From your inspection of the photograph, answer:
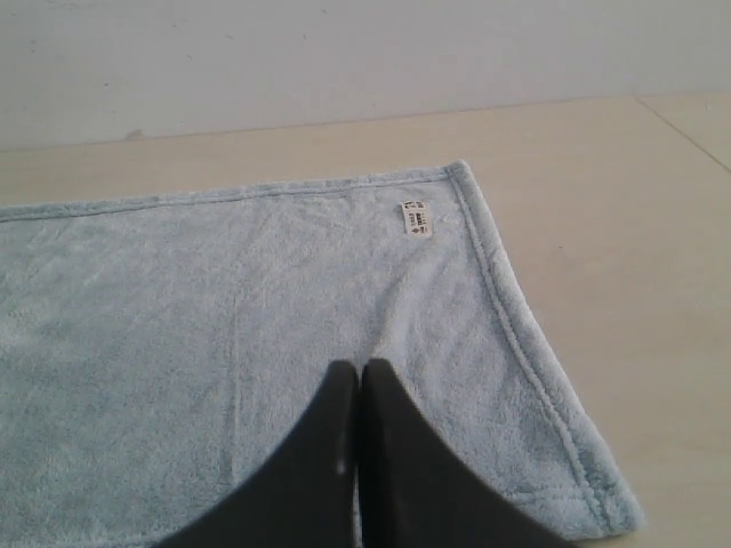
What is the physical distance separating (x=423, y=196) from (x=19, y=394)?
33.4 centimetres

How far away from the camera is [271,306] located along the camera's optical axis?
0.396m

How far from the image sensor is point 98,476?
0.296m

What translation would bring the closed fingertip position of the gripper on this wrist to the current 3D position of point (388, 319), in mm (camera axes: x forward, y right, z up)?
(255, 17, -13)

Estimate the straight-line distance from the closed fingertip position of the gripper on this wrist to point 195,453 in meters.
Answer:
0.217

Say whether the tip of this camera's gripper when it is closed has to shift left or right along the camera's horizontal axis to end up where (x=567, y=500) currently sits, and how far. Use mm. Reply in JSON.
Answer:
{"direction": "right", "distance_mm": 97}

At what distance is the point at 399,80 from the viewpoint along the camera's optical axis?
24.84 inches

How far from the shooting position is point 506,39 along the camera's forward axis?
1.999 feet

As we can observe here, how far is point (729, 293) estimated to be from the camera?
37.7cm

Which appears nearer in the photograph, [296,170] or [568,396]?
[568,396]

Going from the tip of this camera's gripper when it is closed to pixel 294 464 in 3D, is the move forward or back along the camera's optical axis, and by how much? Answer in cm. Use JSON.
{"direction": "back", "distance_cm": 4.3}

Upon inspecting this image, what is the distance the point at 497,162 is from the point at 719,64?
0.316 meters

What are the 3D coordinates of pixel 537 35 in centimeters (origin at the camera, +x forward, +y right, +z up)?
(61.0, 18.6, 23.3)

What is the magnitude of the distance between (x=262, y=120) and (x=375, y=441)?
0.603m

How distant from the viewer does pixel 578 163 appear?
1.746 feet

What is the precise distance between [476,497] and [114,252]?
0.450 meters

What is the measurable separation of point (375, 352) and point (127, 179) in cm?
35.5

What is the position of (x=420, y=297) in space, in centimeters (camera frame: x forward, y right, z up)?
(39.4, 4.0, -3.2)

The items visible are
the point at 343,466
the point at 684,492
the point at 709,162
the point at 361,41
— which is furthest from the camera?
the point at 361,41

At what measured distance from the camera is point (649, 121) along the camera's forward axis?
1.955ft

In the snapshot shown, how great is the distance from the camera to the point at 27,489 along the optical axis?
29.3 centimetres

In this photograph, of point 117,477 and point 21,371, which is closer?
point 117,477

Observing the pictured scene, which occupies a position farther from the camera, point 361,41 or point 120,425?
point 361,41

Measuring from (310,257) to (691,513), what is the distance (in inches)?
11.28

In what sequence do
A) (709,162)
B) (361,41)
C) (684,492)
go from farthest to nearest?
(361,41) > (709,162) > (684,492)

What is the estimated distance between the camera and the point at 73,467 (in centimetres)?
30.2

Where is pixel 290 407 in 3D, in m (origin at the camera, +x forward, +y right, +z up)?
(0.323, -0.042, -0.089)
